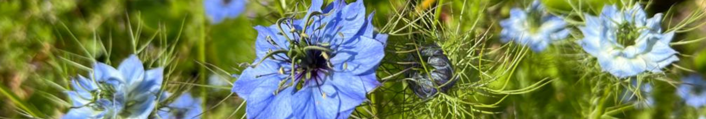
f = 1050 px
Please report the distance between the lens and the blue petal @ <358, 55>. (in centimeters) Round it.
29
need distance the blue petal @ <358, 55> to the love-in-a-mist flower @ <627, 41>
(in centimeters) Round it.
16
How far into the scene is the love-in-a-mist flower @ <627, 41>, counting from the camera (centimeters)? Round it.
41
